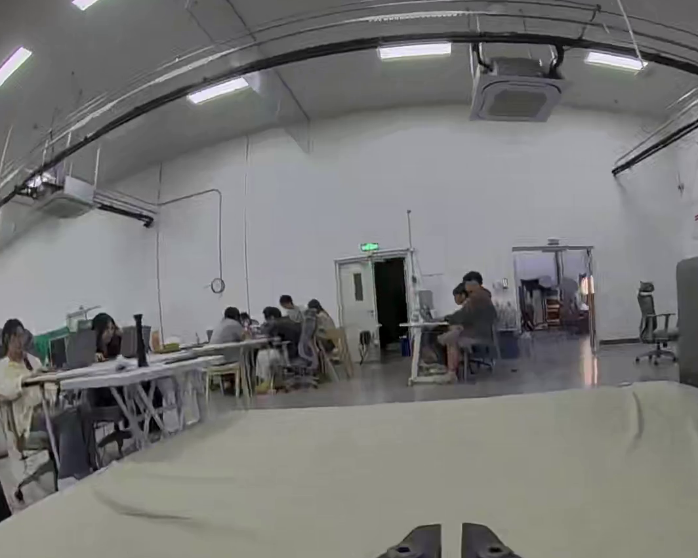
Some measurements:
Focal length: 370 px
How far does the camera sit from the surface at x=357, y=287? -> approx. 7.40 m
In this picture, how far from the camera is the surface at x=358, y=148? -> approx. 7.71 m
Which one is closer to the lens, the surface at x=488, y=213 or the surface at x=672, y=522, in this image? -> the surface at x=672, y=522
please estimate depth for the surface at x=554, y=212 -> approx. 6.67 m
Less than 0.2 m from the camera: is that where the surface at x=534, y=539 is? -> no
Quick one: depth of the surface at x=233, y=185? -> approx. 8.22 m
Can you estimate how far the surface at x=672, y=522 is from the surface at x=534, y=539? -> approx. 0.21 m
